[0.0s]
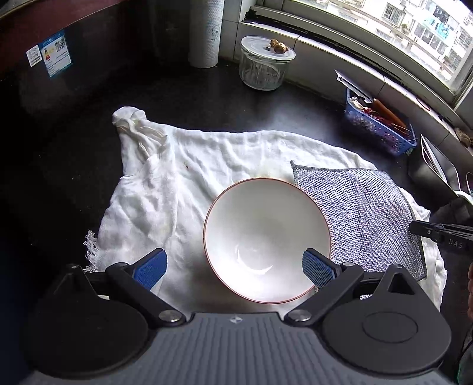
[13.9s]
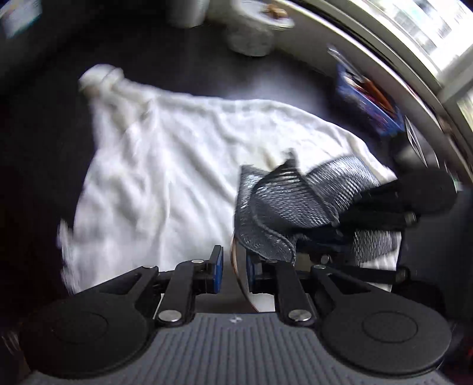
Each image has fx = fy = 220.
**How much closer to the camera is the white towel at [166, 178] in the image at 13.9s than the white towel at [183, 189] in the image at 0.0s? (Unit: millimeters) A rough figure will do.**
57mm

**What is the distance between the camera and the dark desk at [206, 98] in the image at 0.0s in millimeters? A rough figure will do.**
367mm

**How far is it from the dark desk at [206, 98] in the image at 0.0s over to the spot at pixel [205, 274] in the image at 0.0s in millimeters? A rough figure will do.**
297mm

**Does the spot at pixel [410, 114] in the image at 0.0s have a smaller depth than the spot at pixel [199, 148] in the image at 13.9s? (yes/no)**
no

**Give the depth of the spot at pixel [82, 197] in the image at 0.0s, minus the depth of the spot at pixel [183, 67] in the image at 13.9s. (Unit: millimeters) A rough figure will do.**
-46mm

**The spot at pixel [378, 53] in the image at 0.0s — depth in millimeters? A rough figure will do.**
335mm

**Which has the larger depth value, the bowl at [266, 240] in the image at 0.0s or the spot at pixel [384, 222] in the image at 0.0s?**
the spot at pixel [384, 222] in the image at 0.0s

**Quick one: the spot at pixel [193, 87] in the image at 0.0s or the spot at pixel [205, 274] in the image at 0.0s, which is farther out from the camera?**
the spot at pixel [193, 87] in the image at 0.0s

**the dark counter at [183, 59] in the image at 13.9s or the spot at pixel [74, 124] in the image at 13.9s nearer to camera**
the spot at pixel [74, 124] in the image at 13.9s

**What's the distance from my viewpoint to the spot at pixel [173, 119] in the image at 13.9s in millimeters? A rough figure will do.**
245mm

